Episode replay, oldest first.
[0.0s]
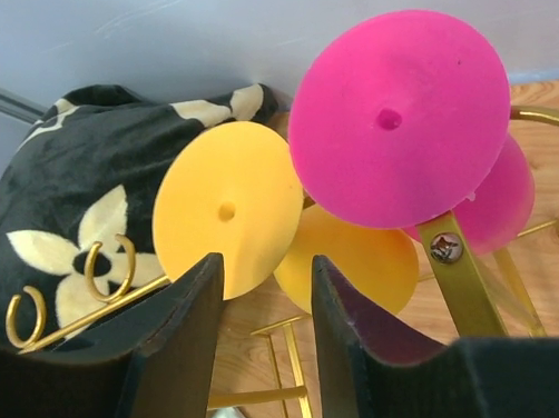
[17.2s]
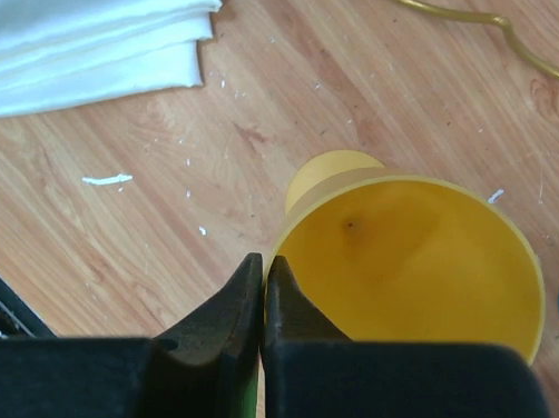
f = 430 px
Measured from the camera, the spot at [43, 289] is 30.7 centimetres away.
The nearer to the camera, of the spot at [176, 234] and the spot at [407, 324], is the spot at [407, 324].
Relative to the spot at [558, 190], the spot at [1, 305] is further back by 5.3 centimetres.
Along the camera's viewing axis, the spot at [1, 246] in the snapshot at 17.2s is 30.3 centimetres out.
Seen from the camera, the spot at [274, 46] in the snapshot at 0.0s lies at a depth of 46.4 centimetres.
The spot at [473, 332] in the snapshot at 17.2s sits 14.6 centimetres from the camera.
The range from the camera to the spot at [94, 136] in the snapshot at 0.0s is 47.1 centimetres.
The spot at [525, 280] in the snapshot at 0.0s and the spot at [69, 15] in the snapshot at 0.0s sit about 53.5 centimetres from each other.
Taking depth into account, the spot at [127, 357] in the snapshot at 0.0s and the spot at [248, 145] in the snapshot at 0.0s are 12.4 centimetres apart.
